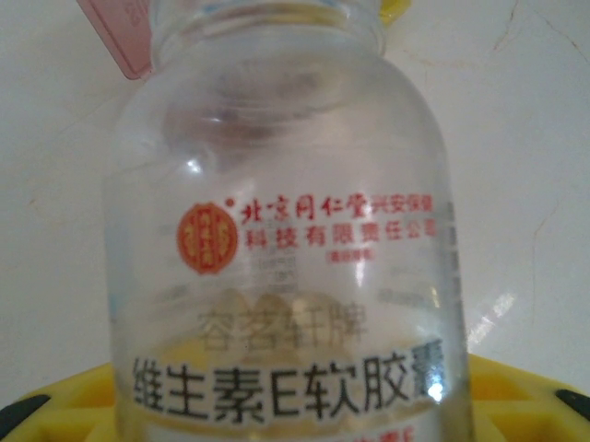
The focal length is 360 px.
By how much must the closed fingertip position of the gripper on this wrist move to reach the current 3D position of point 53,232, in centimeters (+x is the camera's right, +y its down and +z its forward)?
(-8.8, -3.1, 3.5)

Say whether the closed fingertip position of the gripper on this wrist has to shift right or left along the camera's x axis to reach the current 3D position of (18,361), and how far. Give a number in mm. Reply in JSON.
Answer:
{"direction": "left", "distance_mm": 92}

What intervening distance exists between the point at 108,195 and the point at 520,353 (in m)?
0.17

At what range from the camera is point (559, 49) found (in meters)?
0.18

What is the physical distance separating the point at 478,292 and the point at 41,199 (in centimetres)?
16.9

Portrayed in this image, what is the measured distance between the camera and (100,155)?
13.6 centimetres

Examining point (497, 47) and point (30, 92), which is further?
point (497, 47)

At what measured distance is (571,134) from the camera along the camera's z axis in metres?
0.17

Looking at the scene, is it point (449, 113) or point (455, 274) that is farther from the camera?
point (449, 113)

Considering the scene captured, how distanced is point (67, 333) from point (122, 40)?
9.7cm

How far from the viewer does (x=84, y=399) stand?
2.55 inches

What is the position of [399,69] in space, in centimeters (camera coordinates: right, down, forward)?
(4.7, -6.8, 16.2)

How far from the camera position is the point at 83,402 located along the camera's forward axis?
0.210ft

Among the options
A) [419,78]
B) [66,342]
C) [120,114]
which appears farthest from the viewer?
[419,78]

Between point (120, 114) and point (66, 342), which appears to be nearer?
point (66, 342)

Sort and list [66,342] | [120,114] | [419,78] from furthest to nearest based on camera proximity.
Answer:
[419,78] → [120,114] → [66,342]

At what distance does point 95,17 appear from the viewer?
0.324ft

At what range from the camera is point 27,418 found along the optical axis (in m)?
0.06

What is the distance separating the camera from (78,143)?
0.448ft

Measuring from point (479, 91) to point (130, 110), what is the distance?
0.496 ft

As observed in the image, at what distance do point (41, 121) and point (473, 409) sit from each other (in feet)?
0.54

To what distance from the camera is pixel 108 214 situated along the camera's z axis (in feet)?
0.42

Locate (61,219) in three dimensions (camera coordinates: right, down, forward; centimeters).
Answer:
(-8.4, 0.0, 12.9)

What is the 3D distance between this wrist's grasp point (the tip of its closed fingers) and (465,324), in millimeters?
77

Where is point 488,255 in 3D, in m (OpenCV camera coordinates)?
(0.078, 0.014, 0.146)

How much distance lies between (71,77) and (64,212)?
55 millimetres

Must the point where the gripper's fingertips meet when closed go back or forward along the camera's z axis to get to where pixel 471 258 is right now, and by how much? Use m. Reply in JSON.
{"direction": "forward", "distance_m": 0.052}
